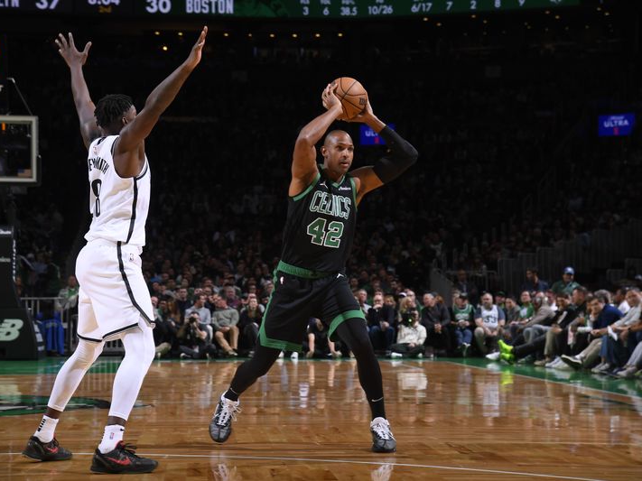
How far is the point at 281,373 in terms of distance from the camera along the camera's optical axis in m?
13.2

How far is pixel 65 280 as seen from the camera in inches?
911

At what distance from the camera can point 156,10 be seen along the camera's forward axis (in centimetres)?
2543

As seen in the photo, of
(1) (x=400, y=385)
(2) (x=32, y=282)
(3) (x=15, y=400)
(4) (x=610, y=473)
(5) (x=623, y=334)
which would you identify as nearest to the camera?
(4) (x=610, y=473)

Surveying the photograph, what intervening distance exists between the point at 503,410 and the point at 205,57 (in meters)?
24.0

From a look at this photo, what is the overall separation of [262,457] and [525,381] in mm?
7236

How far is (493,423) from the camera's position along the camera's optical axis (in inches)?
295

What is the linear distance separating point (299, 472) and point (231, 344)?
12.7m

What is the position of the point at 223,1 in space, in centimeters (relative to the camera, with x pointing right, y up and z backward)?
(-273, 671, -2586)

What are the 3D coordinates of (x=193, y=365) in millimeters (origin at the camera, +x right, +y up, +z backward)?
(-2084, -2055, -15093)

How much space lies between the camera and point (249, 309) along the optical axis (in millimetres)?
17984

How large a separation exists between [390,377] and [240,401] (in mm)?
3732

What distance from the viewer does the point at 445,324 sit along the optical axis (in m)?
18.4

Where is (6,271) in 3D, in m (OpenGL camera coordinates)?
(-5.34, -0.52, -15.62)

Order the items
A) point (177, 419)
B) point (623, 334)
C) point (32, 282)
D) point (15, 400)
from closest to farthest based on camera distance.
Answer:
point (177, 419)
point (15, 400)
point (623, 334)
point (32, 282)

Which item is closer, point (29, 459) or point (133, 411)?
point (29, 459)

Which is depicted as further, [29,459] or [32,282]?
[32,282]

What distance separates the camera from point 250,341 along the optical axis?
1770 centimetres

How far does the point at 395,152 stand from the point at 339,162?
500 millimetres

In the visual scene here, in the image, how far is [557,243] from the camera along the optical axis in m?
22.7

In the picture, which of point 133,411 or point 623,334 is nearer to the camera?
point 133,411

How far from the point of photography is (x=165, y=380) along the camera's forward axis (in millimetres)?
11898

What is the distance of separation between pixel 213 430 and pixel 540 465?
2161 millimetres
